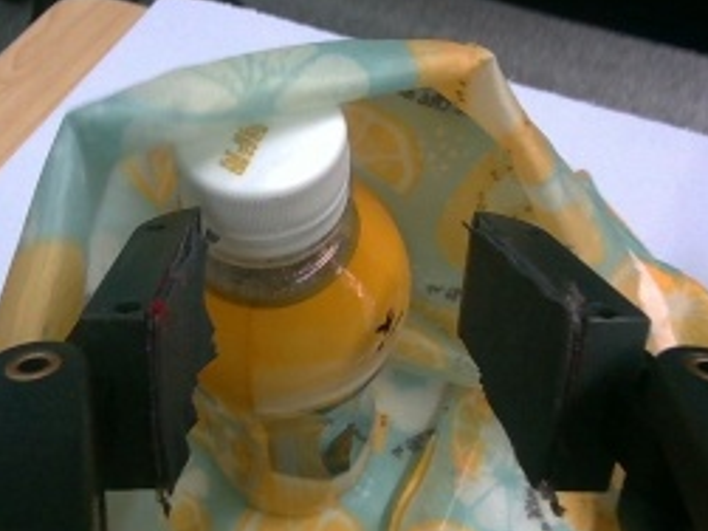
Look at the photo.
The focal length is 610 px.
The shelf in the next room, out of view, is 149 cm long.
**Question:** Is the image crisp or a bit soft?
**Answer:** It's a bit soft, with little fine detail.

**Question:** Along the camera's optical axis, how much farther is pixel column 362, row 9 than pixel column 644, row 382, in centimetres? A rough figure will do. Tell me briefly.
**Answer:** 124 centimetres, approximately.

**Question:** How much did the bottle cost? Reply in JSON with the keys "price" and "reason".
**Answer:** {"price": null, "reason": "The photo doesn't show what the bottle cost, so I can't tell."}

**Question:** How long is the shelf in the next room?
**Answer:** 149 cm

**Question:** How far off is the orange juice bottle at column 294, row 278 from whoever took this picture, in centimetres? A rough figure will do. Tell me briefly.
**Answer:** 10 centimetres.

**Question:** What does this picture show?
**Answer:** A bottle of orange liquid with a white cap sits in a fruit-patterned bag, with two dark gripper jaws on either side of it.

